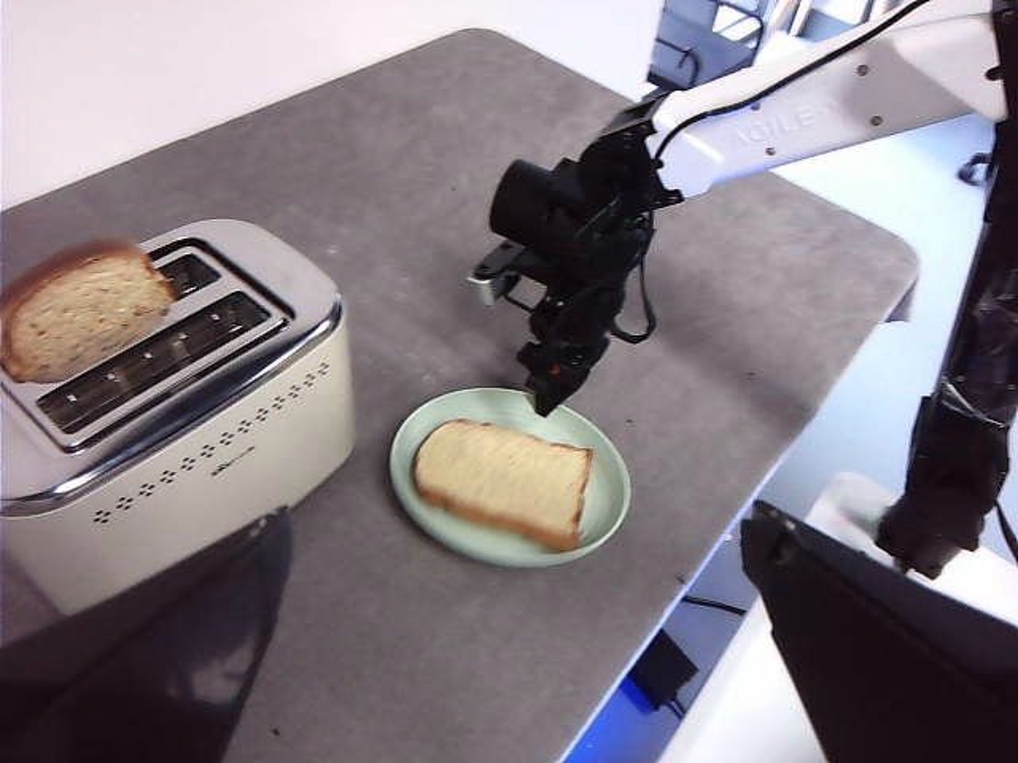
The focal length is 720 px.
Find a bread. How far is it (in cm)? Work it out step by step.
Location: (497, 476)
Opposite edges: (415, 457), (583, 502)
Apparent size = √((583 − 415)² + (502 − 457)²) = 174 px
True size ≈ 14.4 cm
Depth = focal length × true size / apparent size = 720 × 14.4 / 174 = 59.6 cm
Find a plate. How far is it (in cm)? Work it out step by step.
Location: (497, 406)
Opposite edges: (393, 440), (623, 516)
Apparent size = √((623 − 393)² + (516 − 440)²) = 242 px
True size ≈ 20.4 cm
Depth = focal length × true size / apparent size = 720 × 20.4 / 242 = 60.7 cm
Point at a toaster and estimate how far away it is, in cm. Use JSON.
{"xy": [213, 422], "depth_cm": 43.8}
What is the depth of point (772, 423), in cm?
71.3
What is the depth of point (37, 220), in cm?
77.8
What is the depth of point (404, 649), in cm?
53.1
